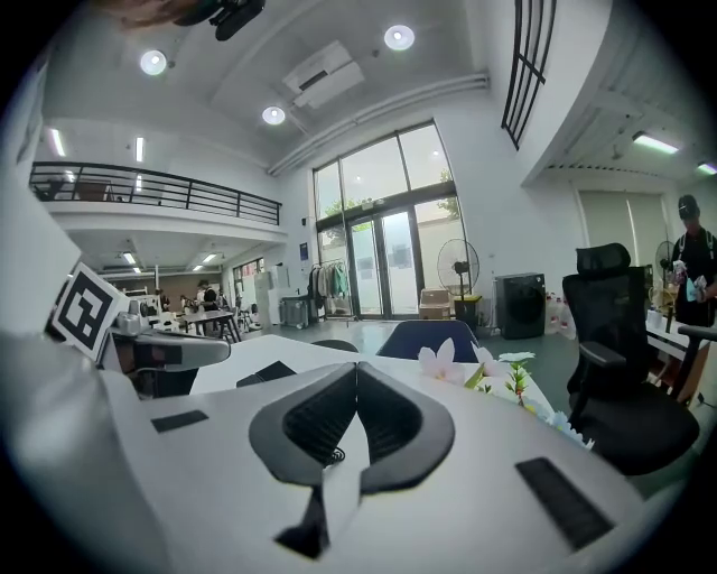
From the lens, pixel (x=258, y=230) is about 403.0 centimeters away.
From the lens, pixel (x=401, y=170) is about 328.1 centimeters away.
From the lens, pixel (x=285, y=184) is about 479.4 centimeters away.
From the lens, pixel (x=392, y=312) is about 357.4 centimeters away.
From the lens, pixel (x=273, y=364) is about 32.6 centimeters away.
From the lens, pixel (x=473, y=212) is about 247.4 centimeters away.
